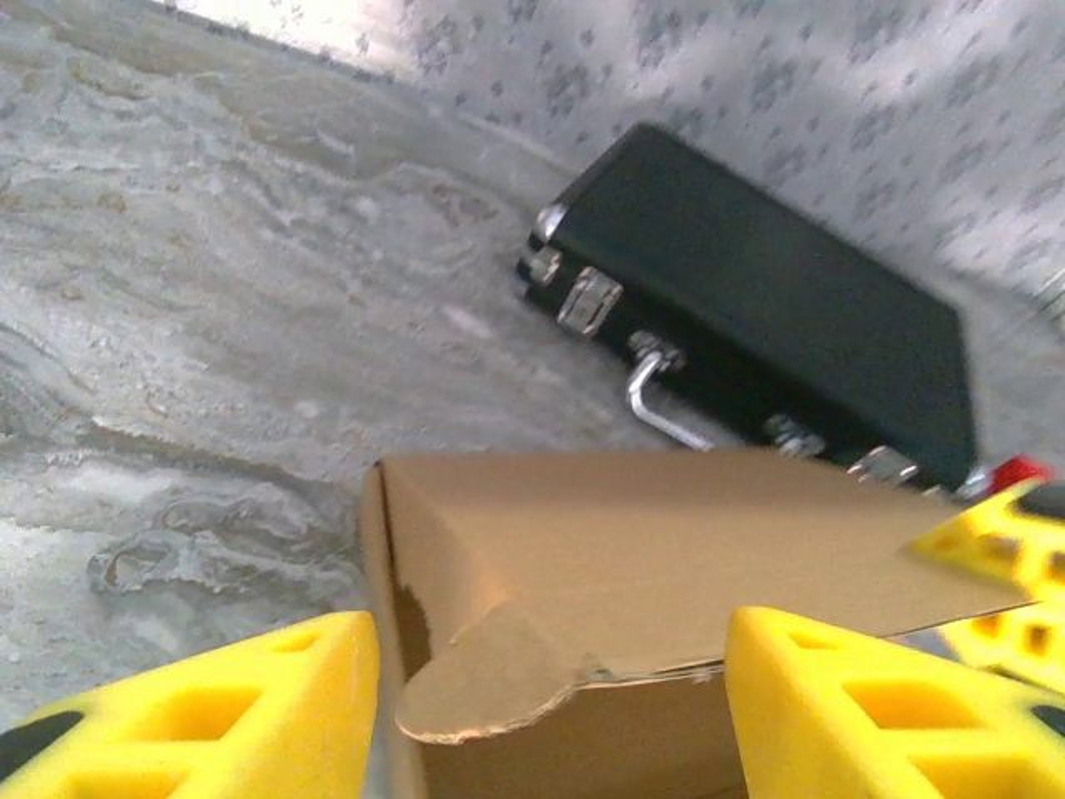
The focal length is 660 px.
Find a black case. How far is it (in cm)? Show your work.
Pixel: (729, 300)
Edges: (545, 208), (979, 475)
Span in pixels = sqrt((979 - 545)**2 + (475 - 208)**2) = 510 px
True span ~ 29.1 cm
Depth = focal length * true span / span in pixels = 660 * 29.1 / 510 = 37.7 cm
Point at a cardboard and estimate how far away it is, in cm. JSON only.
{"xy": [556, 591], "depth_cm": 14.1}
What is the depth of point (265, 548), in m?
0.262
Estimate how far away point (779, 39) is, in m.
0.548
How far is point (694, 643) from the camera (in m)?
0.122
